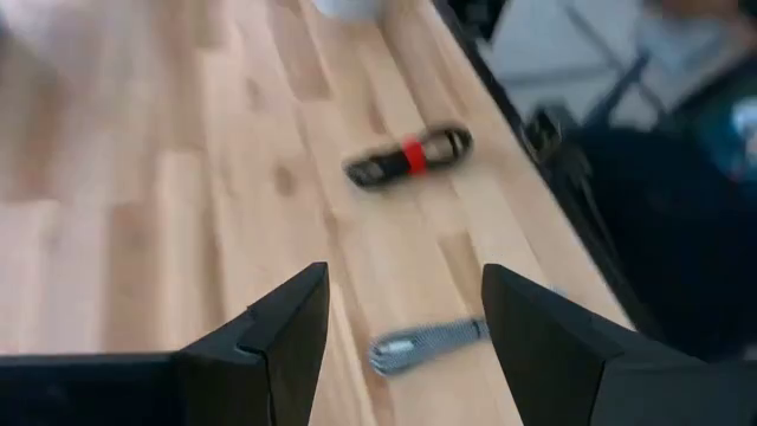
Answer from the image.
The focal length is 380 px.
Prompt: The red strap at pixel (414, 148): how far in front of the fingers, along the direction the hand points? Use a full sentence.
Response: The forward offset of the red strap at pixel (414, 148) from the gripper's fingertips along the tool axis is 0.260 metres.

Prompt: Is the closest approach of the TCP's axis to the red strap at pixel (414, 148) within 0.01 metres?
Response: Nope.

